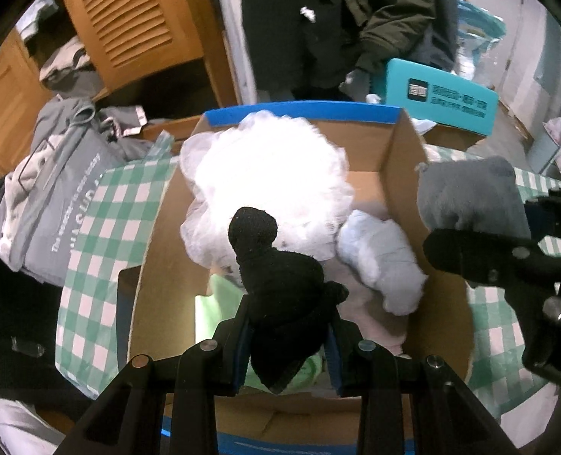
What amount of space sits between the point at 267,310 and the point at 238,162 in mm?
106

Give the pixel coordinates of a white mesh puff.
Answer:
(264,179)

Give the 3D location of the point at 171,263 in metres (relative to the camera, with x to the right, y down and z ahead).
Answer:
(-0.096, 0.030, 0.185)

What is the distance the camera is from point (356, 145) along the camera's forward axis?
0.259 metres

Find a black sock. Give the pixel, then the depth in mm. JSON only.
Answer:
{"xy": [280, 284], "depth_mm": 97}

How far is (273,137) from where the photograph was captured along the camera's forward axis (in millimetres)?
165

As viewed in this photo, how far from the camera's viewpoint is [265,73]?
0.440 metres

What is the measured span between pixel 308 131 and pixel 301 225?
8.4cm

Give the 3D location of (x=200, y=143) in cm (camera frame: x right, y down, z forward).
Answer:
(-6.2, -6.6, 16.7)

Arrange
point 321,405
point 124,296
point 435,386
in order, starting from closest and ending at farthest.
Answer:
point 435,386
point 321,405
point 124,296

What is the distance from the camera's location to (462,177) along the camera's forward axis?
0.068 m

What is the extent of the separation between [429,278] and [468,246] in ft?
0.377

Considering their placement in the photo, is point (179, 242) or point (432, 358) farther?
point (179, 242)

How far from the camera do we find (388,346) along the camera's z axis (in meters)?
0.149

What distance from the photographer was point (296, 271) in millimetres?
102

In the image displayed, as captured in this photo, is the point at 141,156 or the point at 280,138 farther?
the point at 141,156

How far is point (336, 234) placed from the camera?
0.636 ft

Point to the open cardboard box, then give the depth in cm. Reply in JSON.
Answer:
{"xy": [165, 281], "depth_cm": 17.6}

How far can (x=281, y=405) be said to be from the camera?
17.7 centimetres

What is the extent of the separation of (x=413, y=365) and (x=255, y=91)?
2.143 feet
